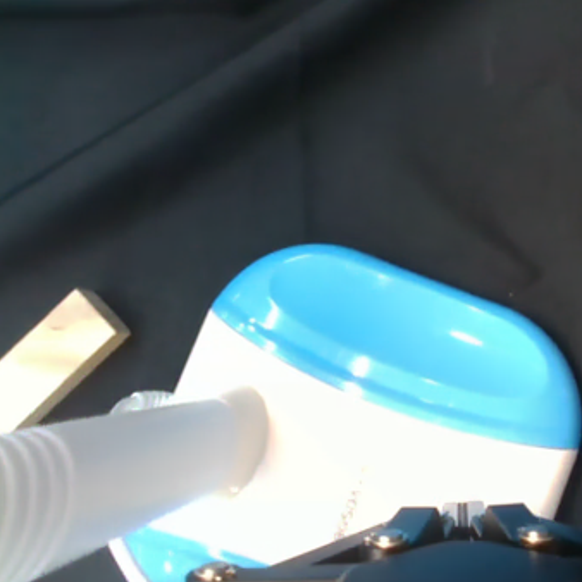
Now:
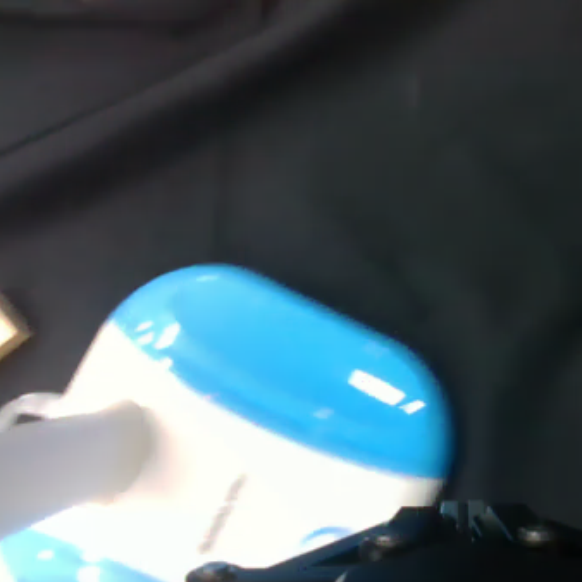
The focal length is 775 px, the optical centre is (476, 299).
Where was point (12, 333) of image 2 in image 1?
[112, 333]
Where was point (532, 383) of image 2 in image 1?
out of view
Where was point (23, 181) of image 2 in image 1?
[111, 177]
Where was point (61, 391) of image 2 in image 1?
[171, 389]
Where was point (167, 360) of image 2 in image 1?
[272, 345]
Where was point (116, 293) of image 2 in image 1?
[214, 285]
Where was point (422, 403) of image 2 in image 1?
[544, 371]
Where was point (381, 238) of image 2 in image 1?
[480, 201]
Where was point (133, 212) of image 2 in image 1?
[223, 199]
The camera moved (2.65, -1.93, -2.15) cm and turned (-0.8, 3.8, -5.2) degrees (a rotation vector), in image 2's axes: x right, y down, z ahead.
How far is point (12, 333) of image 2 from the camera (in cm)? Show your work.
Same point in image 1: (112, 333)
Lens distortion: small
Without the rotation = (112, 333) rotated by (0.8, -3.8, 5.2) degrees = (46, 287)
Shift in y = 287 − 333 = -46 px
Pixels from centre = 287 − 299 = -12 px
Depth = (focal length × move down − pixels from centre × move ahead) / shift = (775 × (-1.93) − (-12) × (-2.15)) / (-46) = (-1495.75 − 25.8) / (-46) = -1521.55 / (-46) = 33.1 cm
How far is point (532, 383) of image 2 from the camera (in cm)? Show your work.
Same point in image 1: out of view, so can't triangulate
Estimated depth ≈ 34.9 cm
